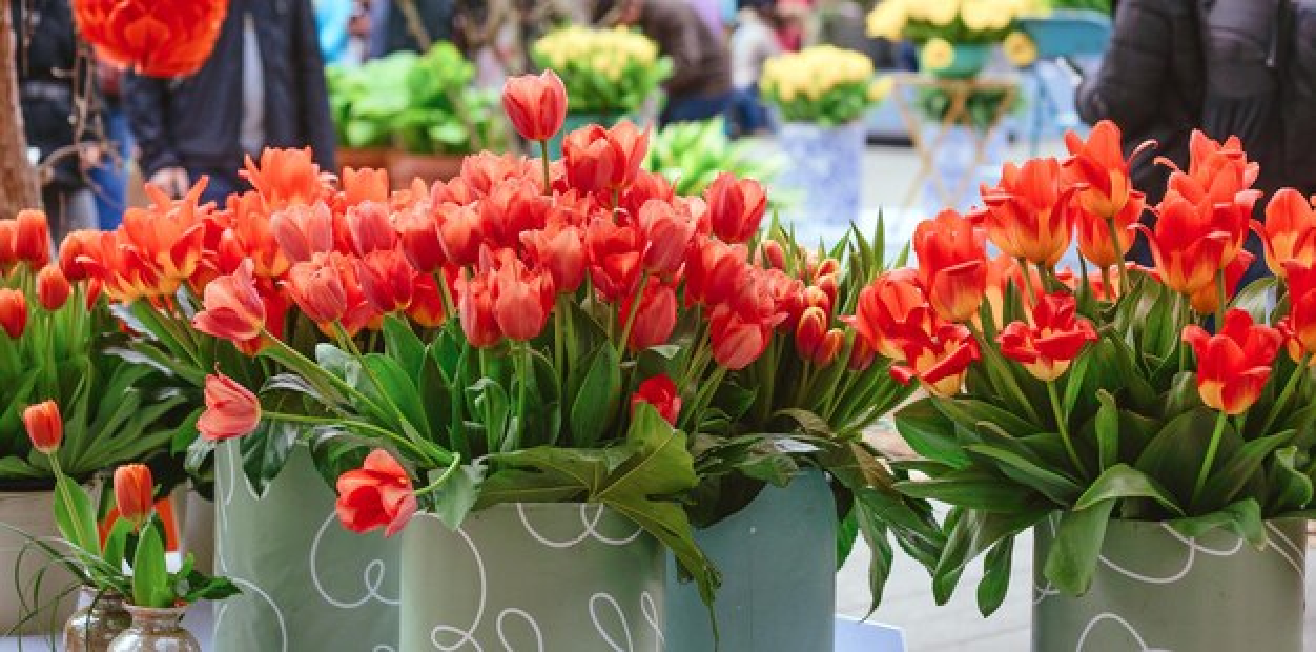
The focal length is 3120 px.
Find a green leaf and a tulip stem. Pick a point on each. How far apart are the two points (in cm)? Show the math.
Green leaf: pixel (1125, 489), depth ≈ 198.9 cm
Tulip stem: pixel (1209, 457), depth ≈ 200.3 cm
Gap across the image ≈ 5.9 cm
Depth gap = 200.3 - 198.9 = 1.4 cm
Straight-line distance = √(gap across the image² + depth gap²) = √(5.9² + 1.4²) = 6.1 cm
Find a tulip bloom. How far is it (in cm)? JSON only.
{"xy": [951, 266], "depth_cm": 201.6}
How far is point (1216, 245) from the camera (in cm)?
199.9
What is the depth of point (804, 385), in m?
2.227
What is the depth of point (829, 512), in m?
2.220
